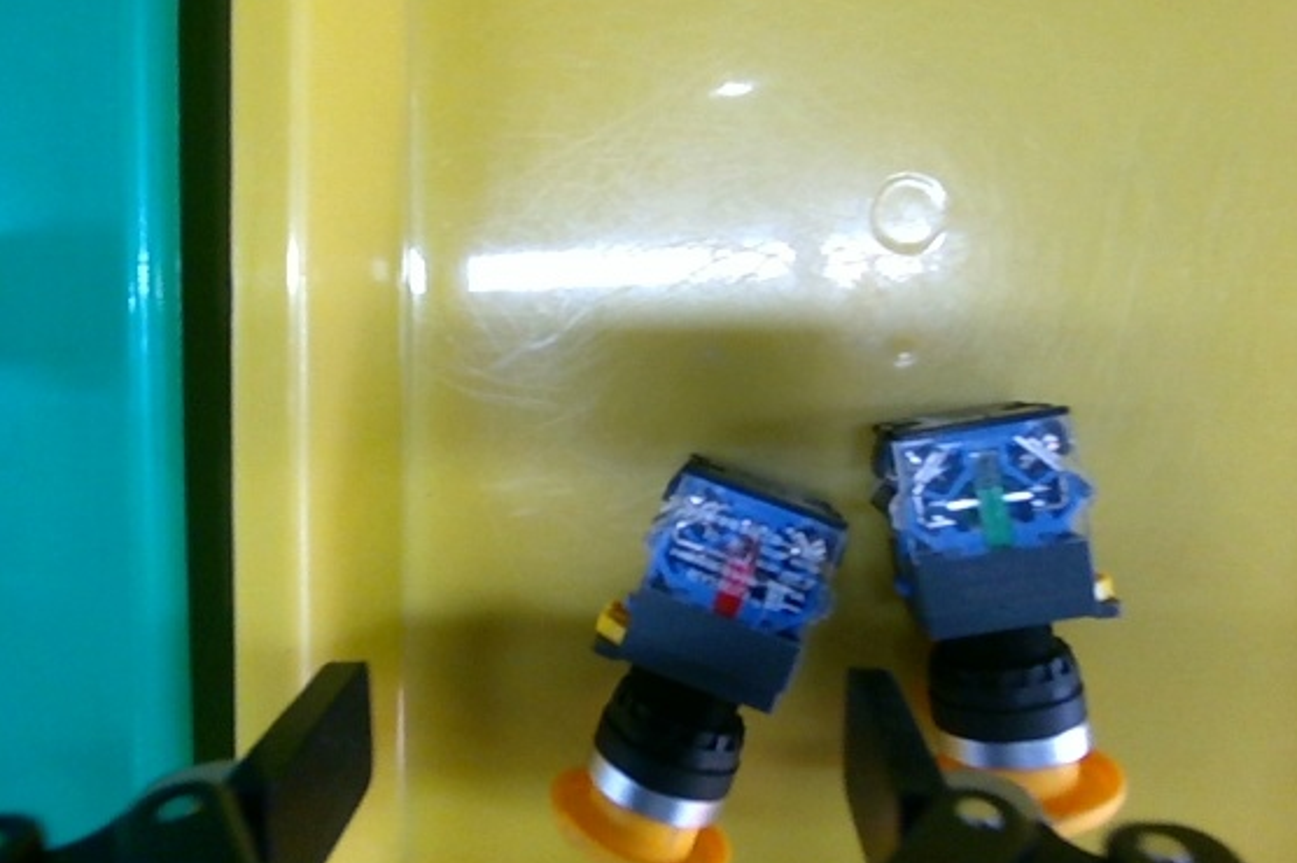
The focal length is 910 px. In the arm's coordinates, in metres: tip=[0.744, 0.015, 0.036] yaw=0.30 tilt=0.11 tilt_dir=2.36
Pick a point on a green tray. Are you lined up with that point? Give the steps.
Green tray: pixel (40, 274)
Going straight down, the gripper lands at: (623, 671)
Error right in the picture ≈ -0.131 m
Error up in the picture ≈ 0.083 m
Picture right, in the arm's axes = (cos(yaw), sin(yaw)) = (cos(0.30), sin(0.30)) = (0.955, 0.296)
Picture up, in the arm's axes = (-sin(yaw), cos(yaw)) = (-0.296, 0.955)
Move = error right × picture right + error up × picture up = -0.131 × (0.955, 0.296) + 0.083 × (-0.296, 0.955) = (-0.150, 0.040) m
New position = tip + move = (0.744, 0.015) + (-0.150, 0.040) = (0.594, 0.055) m
Length of the move = √((-0.150)² + 0.040²) = 0.155 m
Lined up (within 0.02 m)? 0.155 ≥ 0.02, so no
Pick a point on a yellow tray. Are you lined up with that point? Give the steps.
Yellow tray: pixel (857, 157)
Going straight down, the gripper lands at: (623, 671)
Error right in the picture ≈ 0.050 m
Error up in the picture ≈ 0.104 m
Picture right, in the arm's axes = (cos(yaw), sin(yaw)) = (cos(0.30), sin(0.30)) = (0.955, 0.296)
Picture up, in the arm's axes = (-sin(yaw), cos(yaw)) = (-0.296, 0.955)
Move = error right × picture right + error up × picture up = 0.050 × (0.955, 0.296) + 0.104 × (-0.296, 0.955) = (0.017, 0.114) m
New position = tip + move = (0.744, 0.015) + (0.017, 0.114) = (0.761, 0.129) m
Length of the move = √(0.017² + 0.114²) = 0.115 m
Lined up (within 0.02 m)? 0.115 ≥ 0.02, so no
